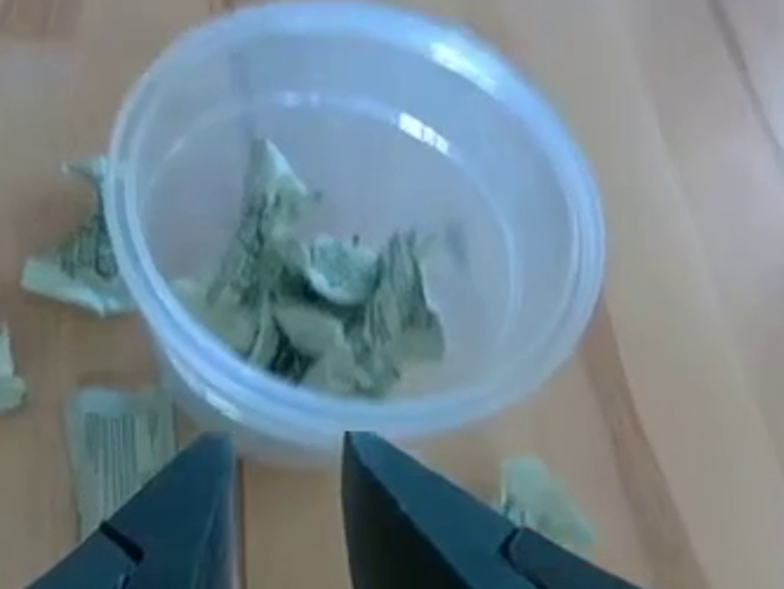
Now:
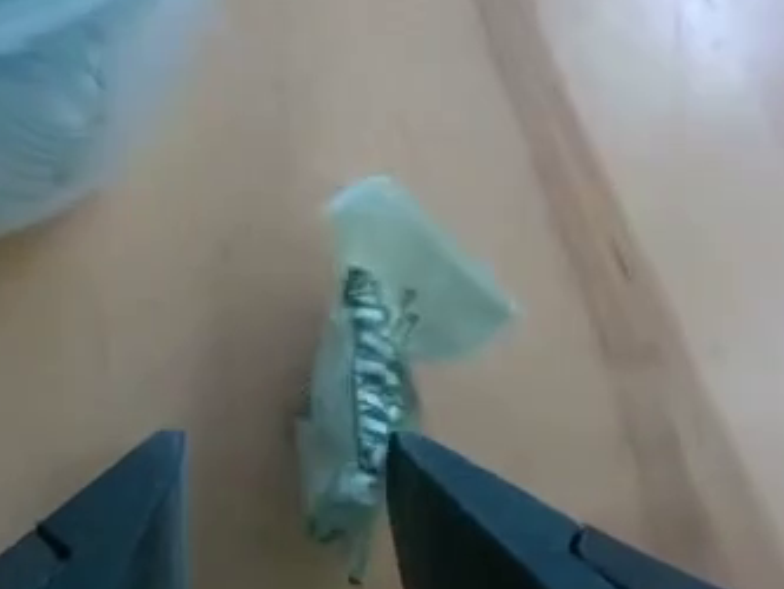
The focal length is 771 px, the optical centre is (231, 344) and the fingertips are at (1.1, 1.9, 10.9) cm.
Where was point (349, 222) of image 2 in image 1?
[516, 475]
